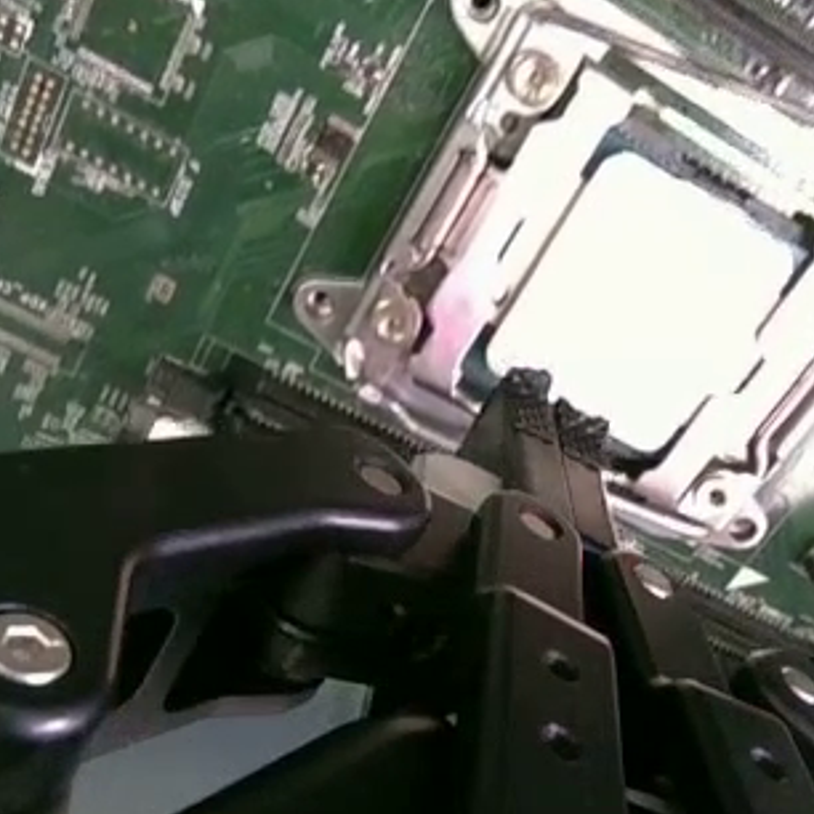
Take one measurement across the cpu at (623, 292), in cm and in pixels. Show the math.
Physical size ~ 4.2 cm
Endpoints: (546, 250), (752, 363)
Size in pixels = sqrt((752 - 546)**2 + (363 - 250)**2) = 235 px
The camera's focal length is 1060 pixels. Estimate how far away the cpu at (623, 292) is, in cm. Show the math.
Distance = focal length * physical size / size in pixels = 1060 * 4.2 / 235 = 18.9 cm
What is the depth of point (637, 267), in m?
0.176
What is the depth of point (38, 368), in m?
0.193
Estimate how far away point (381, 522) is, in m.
0.107
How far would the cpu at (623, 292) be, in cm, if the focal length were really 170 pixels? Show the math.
Distance = focal length * physical size / size in pixels = 170 * 4.2 / 235 = 3.0 cm
